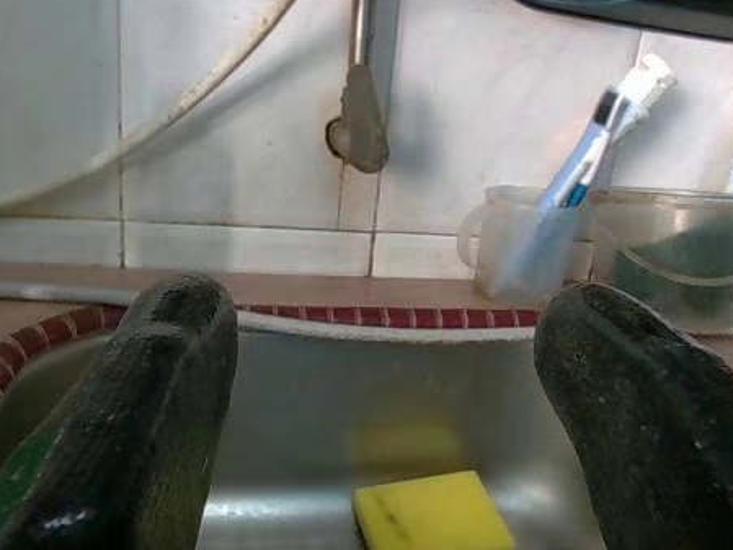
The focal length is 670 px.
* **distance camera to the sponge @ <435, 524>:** 46.1 cm
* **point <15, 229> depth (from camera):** 46.3 cm
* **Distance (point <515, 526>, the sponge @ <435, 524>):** 7.2 cm
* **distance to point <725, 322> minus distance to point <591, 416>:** 38.6 cm
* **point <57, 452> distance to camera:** 6.1 cm
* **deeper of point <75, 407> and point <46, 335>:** point <46, 335>
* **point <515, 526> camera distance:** 49.5 cm
